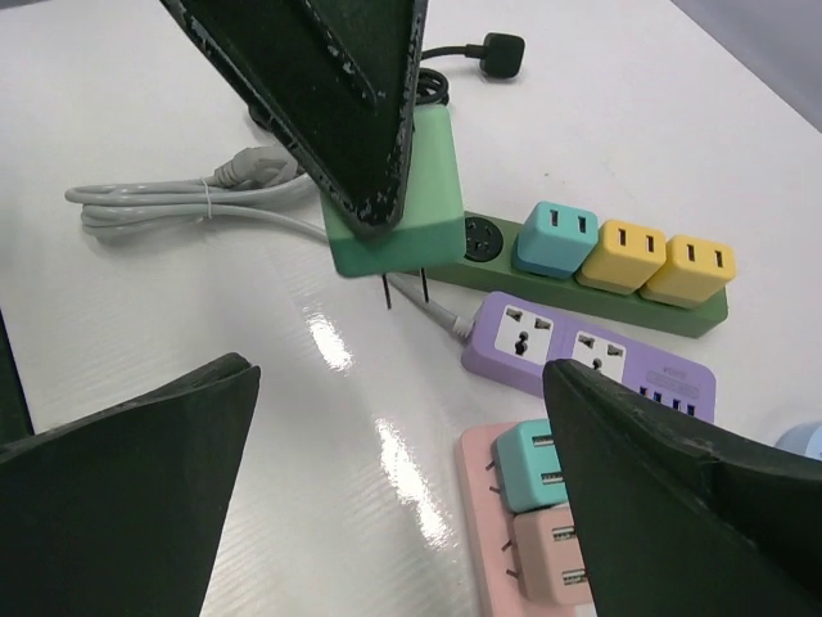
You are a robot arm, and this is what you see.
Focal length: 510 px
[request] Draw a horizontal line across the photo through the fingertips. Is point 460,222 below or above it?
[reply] above
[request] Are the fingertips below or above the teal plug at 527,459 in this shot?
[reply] above
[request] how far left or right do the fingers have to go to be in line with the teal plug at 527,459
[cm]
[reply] right: 6.0
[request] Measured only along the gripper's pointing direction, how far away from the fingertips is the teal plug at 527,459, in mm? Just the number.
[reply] 17
